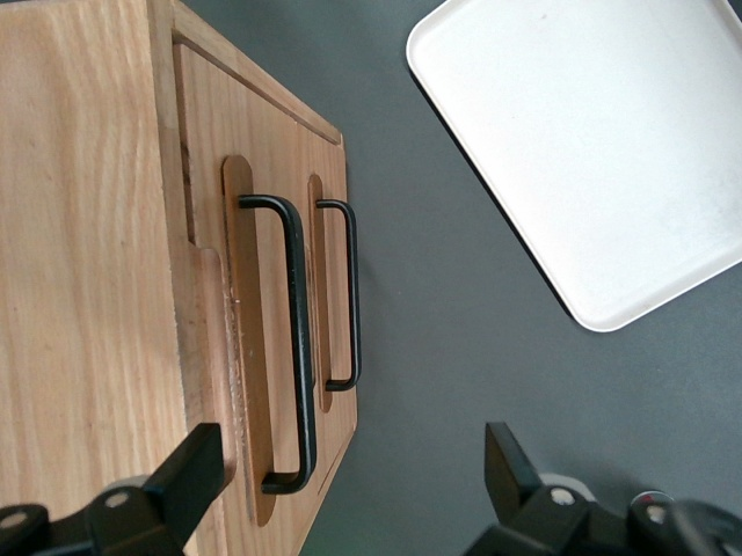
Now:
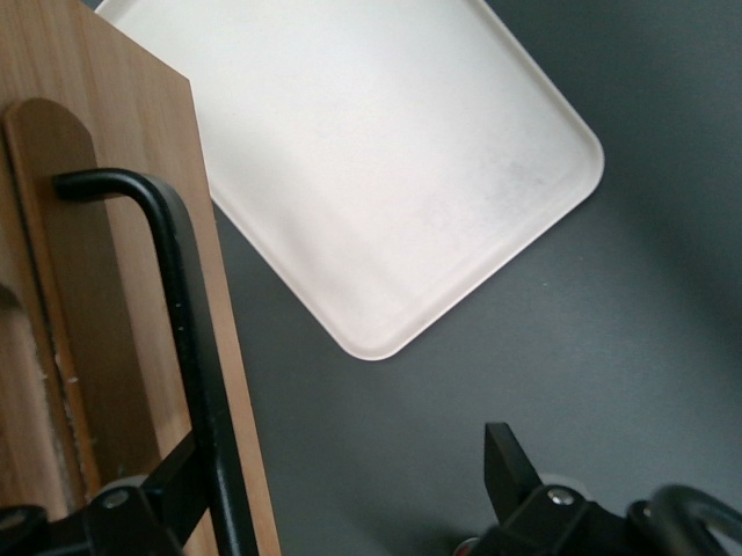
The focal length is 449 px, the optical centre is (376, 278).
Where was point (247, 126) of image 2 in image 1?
[524, 128]
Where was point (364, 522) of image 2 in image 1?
[558, 466]
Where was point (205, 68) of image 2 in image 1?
[497, 77]
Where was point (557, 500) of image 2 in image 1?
on the gripper
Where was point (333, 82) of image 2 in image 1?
[604, 101]
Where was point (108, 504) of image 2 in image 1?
on the gripper
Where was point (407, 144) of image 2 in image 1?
[659, 158]
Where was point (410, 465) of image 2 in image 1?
[608, 423]
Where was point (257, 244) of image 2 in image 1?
[514, 225]
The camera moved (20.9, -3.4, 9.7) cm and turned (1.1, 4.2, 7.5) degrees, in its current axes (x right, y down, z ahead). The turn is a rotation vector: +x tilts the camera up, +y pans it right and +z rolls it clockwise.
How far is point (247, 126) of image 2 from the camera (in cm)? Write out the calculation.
In image 1: (524, 128)
Lens distortion: small
With the camera's turn undone = (524, 128) rotated by (-1.1, -4.2, -7.5) degrees = (468, 125)
Shift in x = 468 - 247 = 221 px
Pixels from centre = 468 - 376 = 92 px
Depth = (focal length * move right - pixels from centre * move ahead) / shift = (449 * 20.9 - 92 * 9.7) / 221 = (9384.1 - 892.4) / 221 = 8491.7 / 221 = 38.4 cm
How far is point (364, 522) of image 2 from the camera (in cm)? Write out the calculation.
In image 1: (558, 466)
Lens distortion: small
With the camera's turn undone = (558, 466) rotated by (-1.1, -4.2, -7.5) degrees = (545, 448)
Shift in x = 545 - 364 = 181 px
Pixels from centre = 545 - 376 = 169 px
Depth = (focal length * move right - pixels from centre * move ahead) / shift = (449 * 20.9 - 169 * 9.7) / 181 = (9384.1 - 1639.3) / 181 = 7744.8 / 181 = 42.8 cm
